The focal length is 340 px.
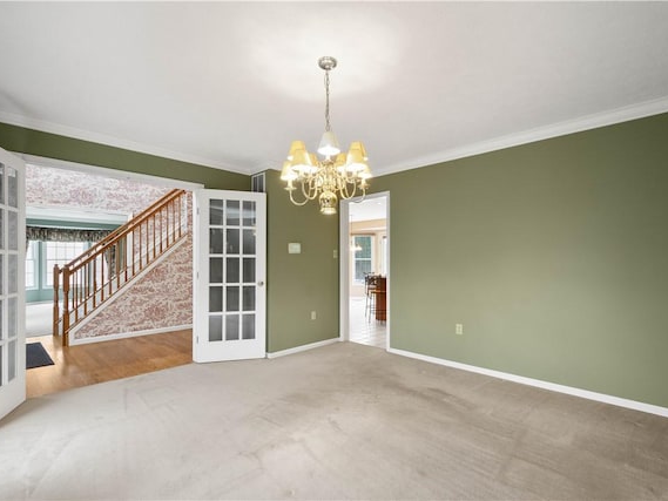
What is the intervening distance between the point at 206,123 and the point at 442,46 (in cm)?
224

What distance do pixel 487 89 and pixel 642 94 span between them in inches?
50.0

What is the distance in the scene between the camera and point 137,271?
596cm

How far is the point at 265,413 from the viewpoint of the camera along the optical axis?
2825 millimetres

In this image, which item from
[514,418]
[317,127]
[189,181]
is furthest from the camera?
[189,181]

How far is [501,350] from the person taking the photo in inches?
144

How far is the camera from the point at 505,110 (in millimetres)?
2958

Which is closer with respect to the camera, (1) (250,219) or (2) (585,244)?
(2) (585,244)

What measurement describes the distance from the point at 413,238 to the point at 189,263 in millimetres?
4312

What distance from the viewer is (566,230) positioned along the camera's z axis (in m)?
3.24

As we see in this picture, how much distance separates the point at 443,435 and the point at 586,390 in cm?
170

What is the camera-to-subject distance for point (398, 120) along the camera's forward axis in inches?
124

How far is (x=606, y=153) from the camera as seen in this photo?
9.93ft

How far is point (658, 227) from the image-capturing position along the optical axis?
2780 millimetres

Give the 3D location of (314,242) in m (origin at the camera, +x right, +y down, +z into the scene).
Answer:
(-0.29, -0.12, 5.03)

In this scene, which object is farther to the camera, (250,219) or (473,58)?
(250,219)

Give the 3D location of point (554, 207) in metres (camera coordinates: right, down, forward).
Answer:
(2.20, -0.43, 3.31)

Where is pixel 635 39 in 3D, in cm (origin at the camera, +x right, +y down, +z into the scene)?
(182, -127, 199)

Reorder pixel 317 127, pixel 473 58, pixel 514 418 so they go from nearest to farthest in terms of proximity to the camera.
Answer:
pixel 473 58
pixel 514 418
pixel 317 127

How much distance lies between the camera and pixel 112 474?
80.8 inches

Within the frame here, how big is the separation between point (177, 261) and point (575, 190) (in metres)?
6.14

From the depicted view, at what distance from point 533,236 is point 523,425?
6.00 ft

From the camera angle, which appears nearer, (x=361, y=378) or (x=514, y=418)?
(x=514, y=418)
